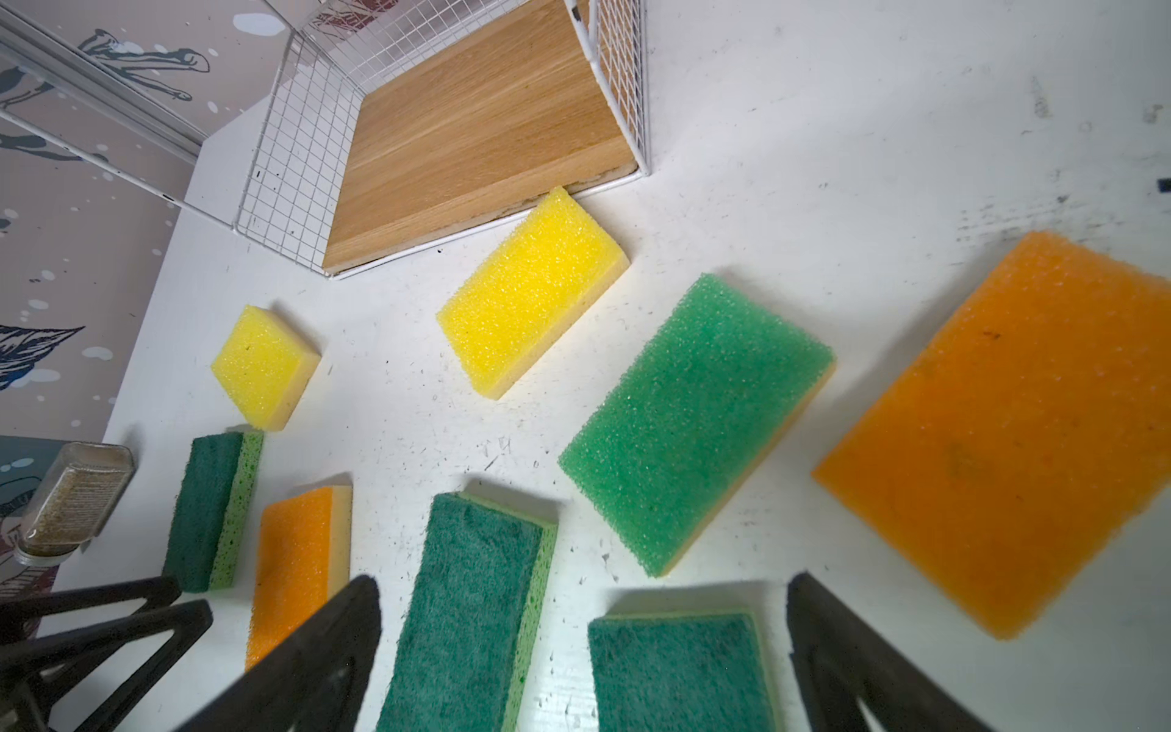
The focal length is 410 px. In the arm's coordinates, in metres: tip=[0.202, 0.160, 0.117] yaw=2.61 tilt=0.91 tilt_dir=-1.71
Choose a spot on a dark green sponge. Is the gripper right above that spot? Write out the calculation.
Dark green sponge: pixel (680, 677)
Spot straight below the gripper: (676, 560)
Gap right in the picture ≈ -0.002 m
Gap up in the picture ≈ -0.038 m
Picture right, in the arm's axes = (cos(yaw), sin(yaw)) = (cos(2.61), sin(2.61)) = (-0.862, 0.507)
Picture up, in the arm's axes = (-sin(yaw), cos(yaw)) = (-0.507, -0.862)
Move = gap right * picture right + gap up * picture up = -0.002 * (-0.862, 0.507) + (-0.038) * (-0.507, -0.862) = (0.021, 0.032) m
New position = tip + move = (0.202, 0.160) + (0.021, 0.032) = (0.223, 0.192) m
Length of the move = sqrt(0.021^2 + 0.032^2) = 0.038 m
Lined up (within 0.02 m)? 0.038 >= 0.02, so no
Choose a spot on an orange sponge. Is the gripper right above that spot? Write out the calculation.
Orange sponge: pixel (1006, 455)
Spot straight below the gripper: (676, 560)
Gap right in the picture ≈ 0.113 m
Gap up in the picture ≈ 0.033 m
Picture right, in the arm's axes = (cos(yaw), sin(yaw)) = (cos(2.61), sin(2.61)) = (-0.862, 0.507)
Picture up, in the arm's axes = (-sin(yaw), cos(yaw)) = (-0.507, -0.862)
Move = gap right * picture right + gap up * picture up = 0.113 * (-0.862, 0.507) + 0.033 * (-0.507, -0.862) = (-0.114, 0.029) m
New position = tip + move = (0.202, 0.160) + (-0.114, 0.029) = (0.088, 0.189) m
Length of the move = sqrt((-0.114)^2 + 0.029^2) = 0.118 m
Lined up (within 0.02 m)? 0.118 >= 0.02, so no
